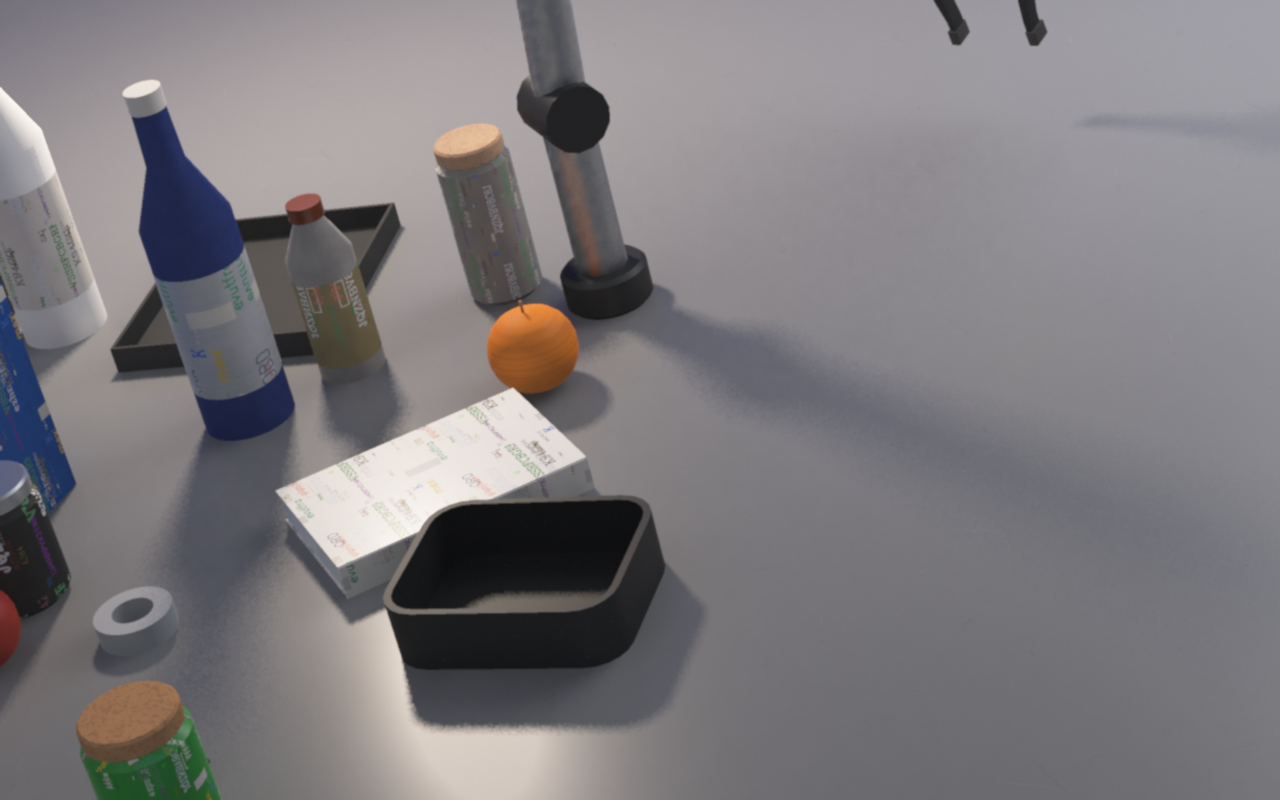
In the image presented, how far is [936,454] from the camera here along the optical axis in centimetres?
206.1

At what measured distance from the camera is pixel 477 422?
2.189m

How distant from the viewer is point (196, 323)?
2.251 m

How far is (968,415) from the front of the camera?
2.097 m

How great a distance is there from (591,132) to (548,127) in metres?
0.039

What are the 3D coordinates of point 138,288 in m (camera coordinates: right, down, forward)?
(-0.460, -0.102, 2.594)

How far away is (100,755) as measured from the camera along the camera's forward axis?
69.90 inches

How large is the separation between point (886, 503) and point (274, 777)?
474mm

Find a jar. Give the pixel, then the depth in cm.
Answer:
[143,746], 177.1 cm

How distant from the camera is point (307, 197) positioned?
230.2 cm

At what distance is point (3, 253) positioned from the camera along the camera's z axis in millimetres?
2482

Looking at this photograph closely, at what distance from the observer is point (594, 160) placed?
2296 millimetres

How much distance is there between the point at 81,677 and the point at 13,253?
1.828 feet

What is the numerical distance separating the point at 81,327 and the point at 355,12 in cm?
68.2

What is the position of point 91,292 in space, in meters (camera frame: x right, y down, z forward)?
(-0.490, -0.096, 2.527)

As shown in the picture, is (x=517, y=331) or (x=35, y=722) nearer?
(x=35, y=722)

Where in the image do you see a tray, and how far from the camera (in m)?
(526, 583), 2.026 m

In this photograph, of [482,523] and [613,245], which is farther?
[613,245]

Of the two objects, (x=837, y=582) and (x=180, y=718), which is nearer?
(x=180, y=718)
